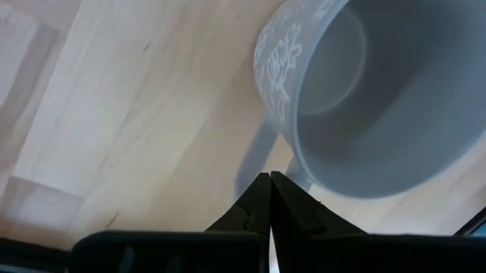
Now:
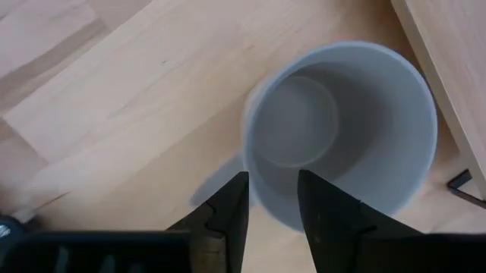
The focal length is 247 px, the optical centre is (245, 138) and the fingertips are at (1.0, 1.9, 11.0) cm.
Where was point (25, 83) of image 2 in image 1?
[10, 134]
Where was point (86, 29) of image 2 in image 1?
[36, 44]
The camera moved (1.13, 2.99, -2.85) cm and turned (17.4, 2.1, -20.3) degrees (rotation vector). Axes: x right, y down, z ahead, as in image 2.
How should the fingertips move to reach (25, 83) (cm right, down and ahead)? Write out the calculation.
Same point in image 1: (10, 134)
Lens distortion: small
Without the rotation = (10, 134) rotated by (-17.4, -2.1, 20.3) degrees = (-2, 123)
Shift in y = 123 - 83 = 40 px
Pixels from centre = 123 - 138 = -15 px
Depth = (focal length * move down - pixels from centre * move ahead) / shift = (247 * 2.99 - (-15) * (-2.85)) / 40 = (738.53 - 42.75) / 40 = 695.78 / 40 = 17.4 cm
Right of the camera ≈ -15.7 cm
Down from the camera ≈ -3.9 cm
From the fingertips = (right, down, depth) - fingertips = (-15.7, -3.9, 17.4) - (1.0, 1.9, 11.0) = (-16.7, -5.8, 6.4) cm
Is that point where the fingertips would close? no
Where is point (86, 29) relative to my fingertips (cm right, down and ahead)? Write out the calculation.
Same point in image 1: (36, 44)
Lens distortion: small
Without the rotation = (36, 44) rotated by (-17.4, -2.1, 20.3) degrees = (73, 59)
Shift in y = 59 - 29 = 30 px
Pixels from centre = 59 - 138 = -79 px
Depth = (focal length * move down - pixels from centre * move ahead) / shift = (247 * 2.99 - (-79) * (-2.85)) / 30 = (738.53 - 225.15) / 30 = 513.38 / 30 = 17.1 cm
Right of the camera ≈ -11.2 cm
Down from the camera ≈ -7.7 cm
From the fingertips = (right, down, depth) - fingertips = (-11.2, -7.7, 17.1) - (1.0, 1.9, 11.0) = (-12.2, -9.6, 6.1) cm
Is that point where the fingertips would close? no
